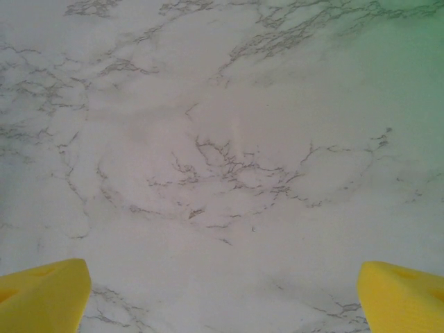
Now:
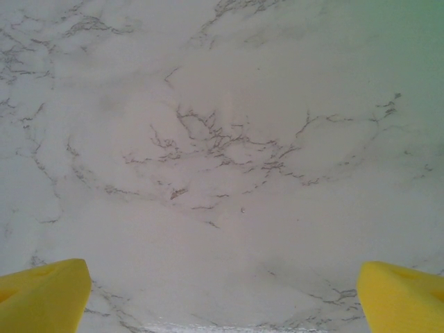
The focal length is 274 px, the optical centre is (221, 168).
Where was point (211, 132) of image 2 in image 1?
[225, 159]
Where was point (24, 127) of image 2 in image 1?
[60, 152]
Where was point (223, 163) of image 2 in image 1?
[236, 187]
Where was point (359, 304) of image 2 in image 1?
[359, 316]
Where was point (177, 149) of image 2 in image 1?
[195, 174]
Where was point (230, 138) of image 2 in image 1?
[243, 165]
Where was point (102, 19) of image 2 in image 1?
[132, 62]
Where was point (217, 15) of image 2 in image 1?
[232, 59]
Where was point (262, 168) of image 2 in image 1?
[271, 191]
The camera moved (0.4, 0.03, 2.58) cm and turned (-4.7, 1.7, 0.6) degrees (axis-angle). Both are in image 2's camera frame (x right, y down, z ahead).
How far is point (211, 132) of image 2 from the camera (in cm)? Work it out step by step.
In image 1: (225, 159)
Lens distortion: small
Corrected for the turn = (225, 159) rotated by (4.7, -1.7, -0.6) degrees = (217, 136)
Disparity in x = 217 - 211 = 6 px, too small to triangulate
Depth: about 19.6 cm
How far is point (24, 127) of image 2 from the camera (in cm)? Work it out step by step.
In image 1: (60, 152)
Lens distortion: small
Corrected for the turn = (60, 152) rotated by (4.7, -1.7, -0.6) degrees = (47, 131)
Disparity in x = 47 - 24 = 23 px
Pixels from centre = 47 - 221 = -174 px
Depth = (focal length * move right - pixels from centre * move ahead) / disparity = (274 * 0.4 - (-174) * 2.58) / 23 = (109.6 - (-448.92)) / 23 = 558.52 / 23 = 24.3 cm
